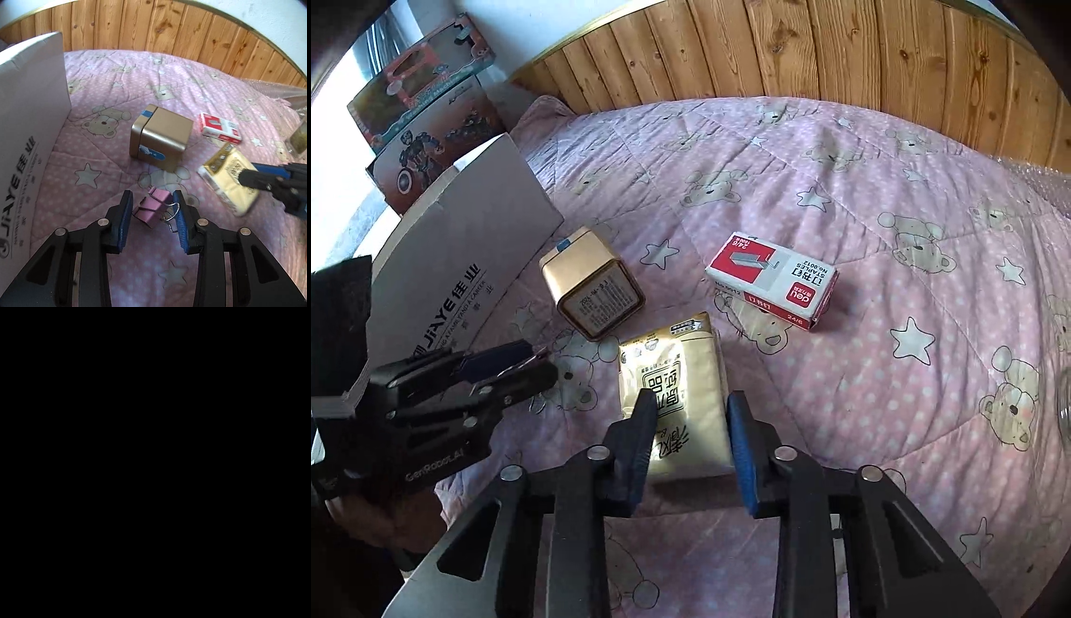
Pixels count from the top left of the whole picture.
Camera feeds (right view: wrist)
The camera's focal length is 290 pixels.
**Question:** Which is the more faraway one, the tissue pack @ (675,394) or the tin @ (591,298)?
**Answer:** It's the tin.

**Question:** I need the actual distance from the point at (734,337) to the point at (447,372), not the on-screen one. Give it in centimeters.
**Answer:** I'd say 18.6 centimeters.

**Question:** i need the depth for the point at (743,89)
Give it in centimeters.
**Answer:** I'd say 35.6 centimeters.

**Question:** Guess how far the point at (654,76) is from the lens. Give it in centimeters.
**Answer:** Roughly 40.4 centimeters from the viewpoint.

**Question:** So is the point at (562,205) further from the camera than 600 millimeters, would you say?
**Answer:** No

